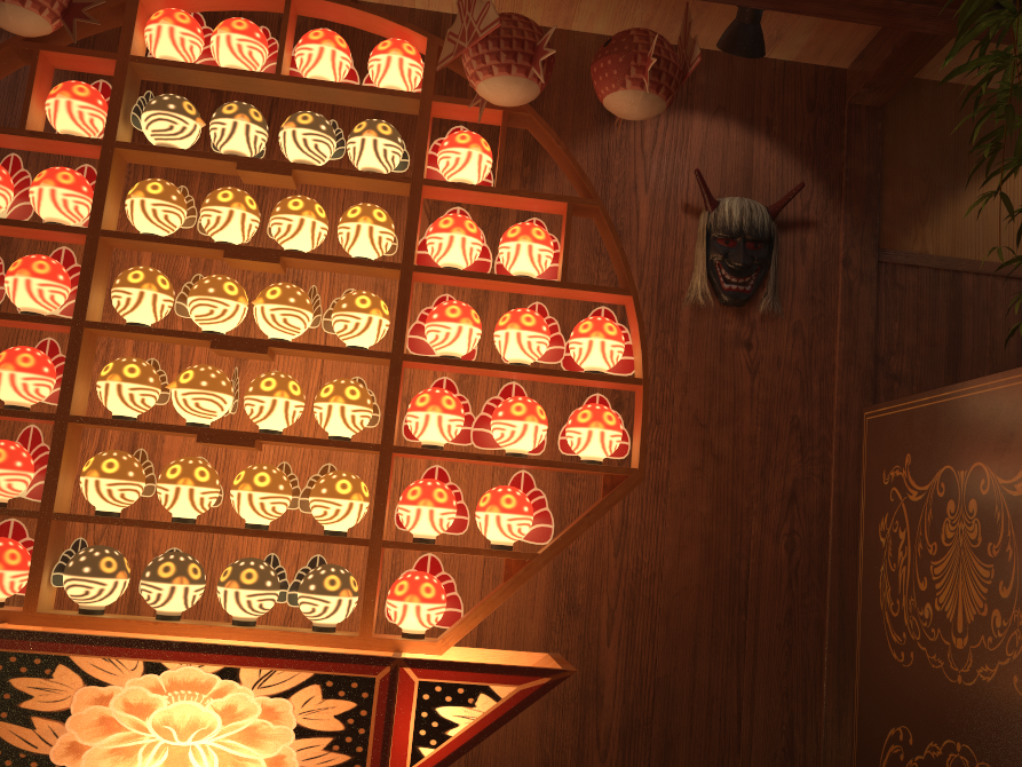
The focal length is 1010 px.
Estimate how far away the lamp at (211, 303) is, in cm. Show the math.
Edges: (174, 303), (249, 303)
Actual size ≈ 17.9 cm
Size in the image = 249 − 174 = 75 px
Distance from the camera = focal length × actual size ÷ size in the image = 1010 × 17.9 ÷ 75 = 241.1 cm
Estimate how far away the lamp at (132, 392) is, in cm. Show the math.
Edges: (96, 387), (161, 387)
Actual size ≈ 15.4 cm
Size in the image = 161 − 96 = 65 px
Distance from the camera = focal length × actual size ÷ size in the image = 1010 × 15.4 ÷ 65 = 239.3 cm
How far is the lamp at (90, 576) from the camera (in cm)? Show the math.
Edges: (66, 549), (117, 599)
Actual size ≈ 16.2 cm
Size in the image = √((117 − 66)² + (599 − 549)²) = 71 px
Distance from the camera = focal length × actual size ÷ size in the image = 1010 × 16.2 ÷ 71 = 230.5 cm
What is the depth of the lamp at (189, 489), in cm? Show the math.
Edges: (156, 490), (223, 490)
Actual size ≈ 15.6 cm
Size in the image = 223 − 156 = 67 px
Distance from the camera = focal length × actual size ÷ size in the image = 1010 × 15.6 ÷ 67 = 235.2 cm
